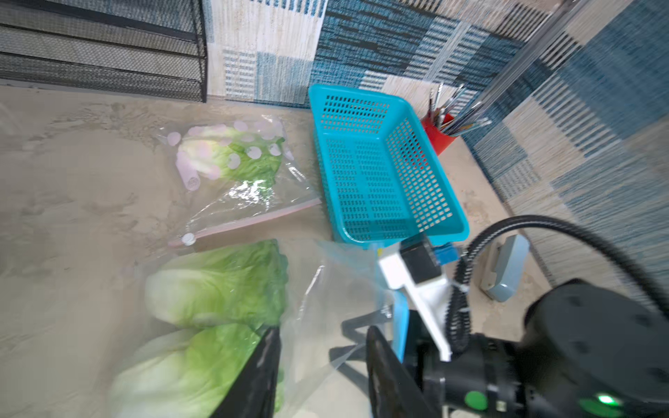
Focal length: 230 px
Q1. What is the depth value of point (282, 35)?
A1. Approx. 0.487 metres

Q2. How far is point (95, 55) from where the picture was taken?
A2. Approx. 0.423 metres

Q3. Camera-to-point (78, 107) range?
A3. Approx. 0.425 metres

